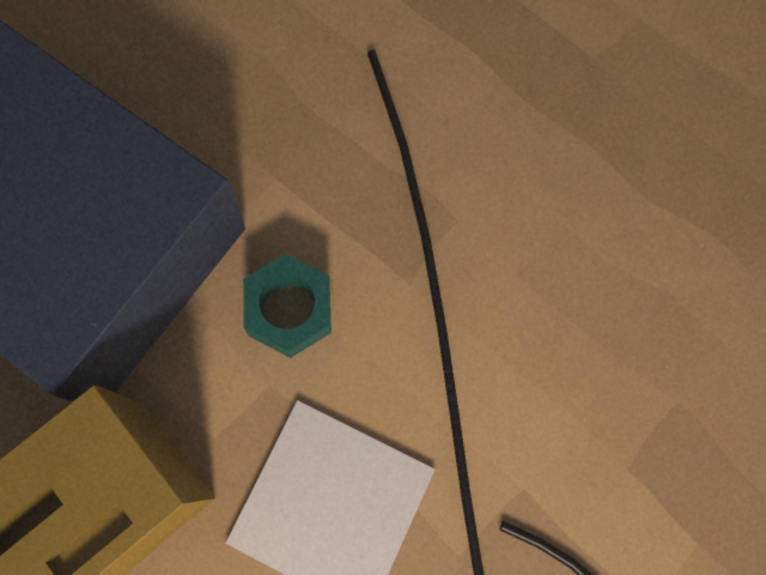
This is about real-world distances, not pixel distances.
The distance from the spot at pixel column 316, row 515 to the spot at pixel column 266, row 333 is 8 cm.
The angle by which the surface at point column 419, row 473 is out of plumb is 90°.
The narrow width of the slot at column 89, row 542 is 1 cm.
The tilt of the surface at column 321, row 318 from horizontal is 0°.
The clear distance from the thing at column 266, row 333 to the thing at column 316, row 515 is 2 cm.
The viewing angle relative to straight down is 15°.
